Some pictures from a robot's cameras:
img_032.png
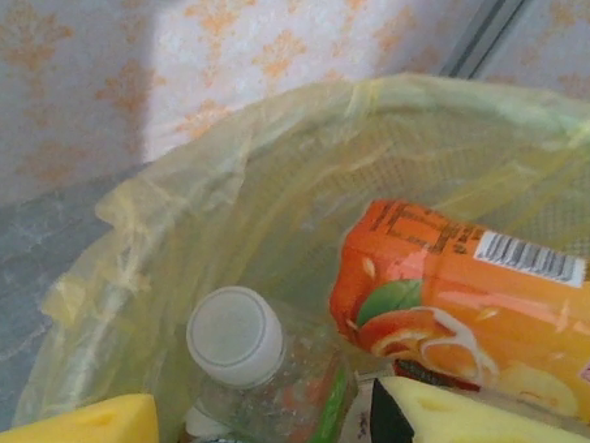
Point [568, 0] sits 0.534 m from the camera.
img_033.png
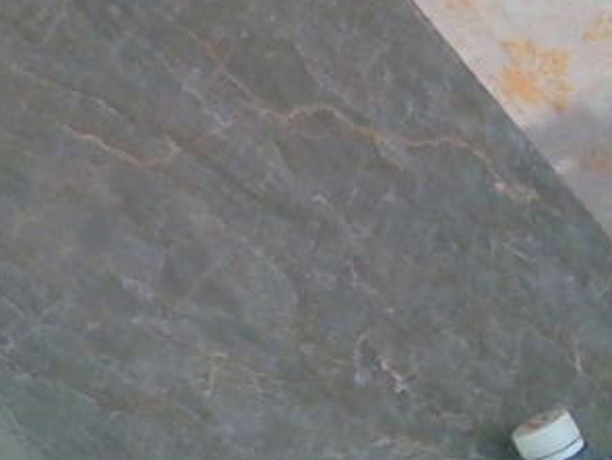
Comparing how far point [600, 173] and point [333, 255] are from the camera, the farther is point [600, 173].
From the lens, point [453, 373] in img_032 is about 0.190 m away.
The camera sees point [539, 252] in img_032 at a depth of 0.184 m.
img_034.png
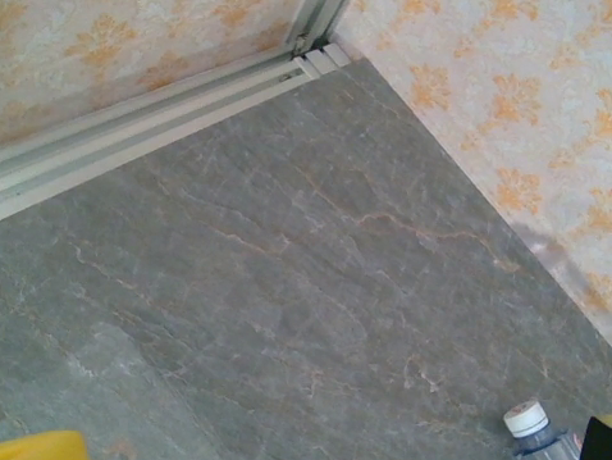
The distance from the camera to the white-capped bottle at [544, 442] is 0.380 m.
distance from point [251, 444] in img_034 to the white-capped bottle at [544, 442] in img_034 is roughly 0.231 m
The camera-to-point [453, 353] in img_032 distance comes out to 0.184 m.
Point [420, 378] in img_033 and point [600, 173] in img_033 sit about 0.207 m from each other.
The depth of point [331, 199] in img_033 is 0.474 m.
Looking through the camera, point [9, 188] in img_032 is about 0.411 m away.
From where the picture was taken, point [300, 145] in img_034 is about 0.477 m away.
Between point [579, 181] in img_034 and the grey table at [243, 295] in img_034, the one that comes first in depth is the grey table at [243, 295] in img_034.
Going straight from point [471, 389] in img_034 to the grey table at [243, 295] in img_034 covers 0.217 m.
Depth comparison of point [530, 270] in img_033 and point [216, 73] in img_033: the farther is point [530, 270] in img_033.
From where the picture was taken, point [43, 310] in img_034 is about 0.329 m away.
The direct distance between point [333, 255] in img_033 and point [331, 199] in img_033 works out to 0.034 m.
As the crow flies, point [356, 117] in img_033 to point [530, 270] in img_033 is 0.147 m.
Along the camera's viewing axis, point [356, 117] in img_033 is 0.507 m out.
